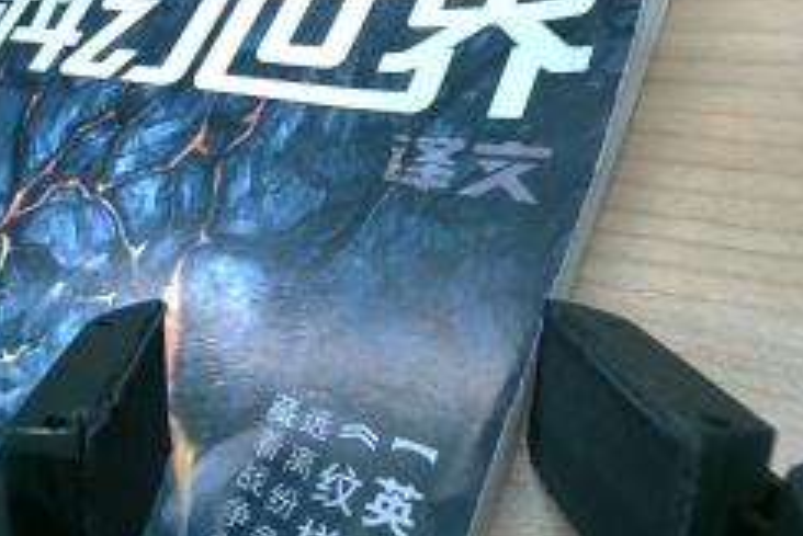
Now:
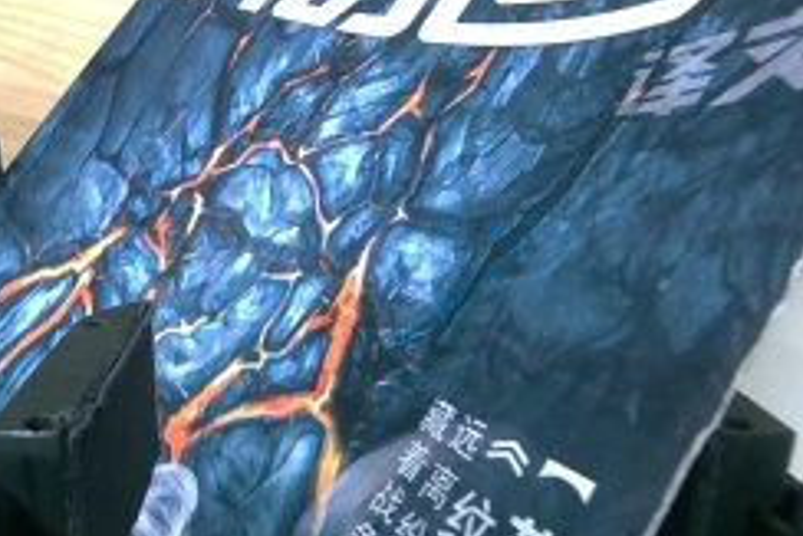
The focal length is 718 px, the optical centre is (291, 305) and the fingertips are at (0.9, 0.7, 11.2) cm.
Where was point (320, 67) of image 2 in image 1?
[108, 113]
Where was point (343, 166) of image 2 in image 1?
[142, 196]
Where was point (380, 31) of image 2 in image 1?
[158, 80]
